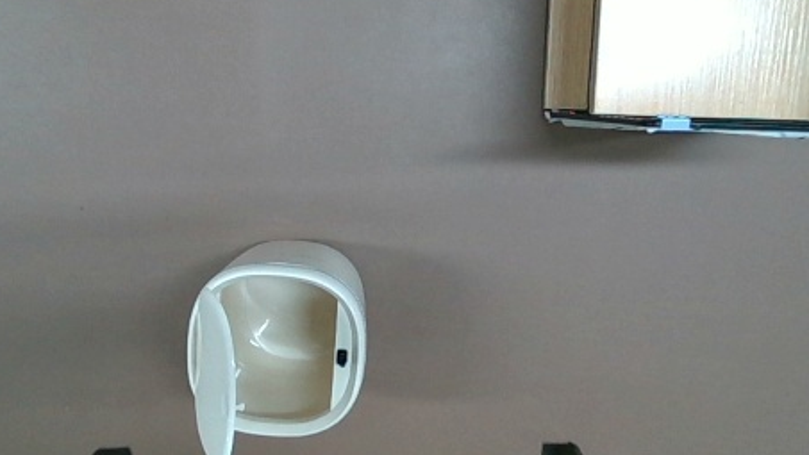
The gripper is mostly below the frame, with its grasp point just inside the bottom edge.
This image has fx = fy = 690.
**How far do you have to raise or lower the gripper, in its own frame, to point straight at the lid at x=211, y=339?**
9.4 centimetres down

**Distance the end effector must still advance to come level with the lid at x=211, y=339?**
34.8 centimetres

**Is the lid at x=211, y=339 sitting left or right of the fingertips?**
left

